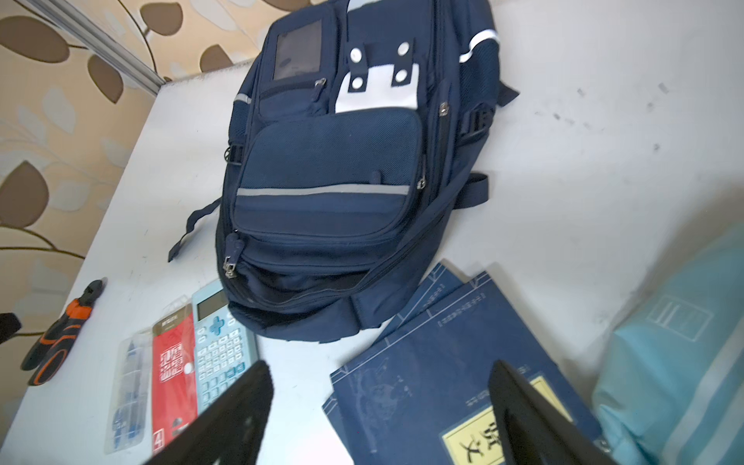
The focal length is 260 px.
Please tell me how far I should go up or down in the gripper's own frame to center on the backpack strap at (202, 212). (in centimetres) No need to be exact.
It's 7 centimetres down.
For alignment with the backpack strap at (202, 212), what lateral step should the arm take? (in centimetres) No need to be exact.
It's 27 centimetres to the left.
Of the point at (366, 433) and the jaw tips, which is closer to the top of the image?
The jaw tips are closer to the top edge than the point at (366, 433).
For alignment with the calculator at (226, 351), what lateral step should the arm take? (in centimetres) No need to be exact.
It's 18 centimetres to the left.
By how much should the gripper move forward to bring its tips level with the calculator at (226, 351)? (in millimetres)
That'd be 155 millimetres.
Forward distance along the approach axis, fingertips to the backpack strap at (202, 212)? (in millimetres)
Looks like 313 millimetres.
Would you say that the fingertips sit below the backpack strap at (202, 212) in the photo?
Yes.
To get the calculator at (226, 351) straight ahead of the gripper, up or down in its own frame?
It's down in the gripper's frame.
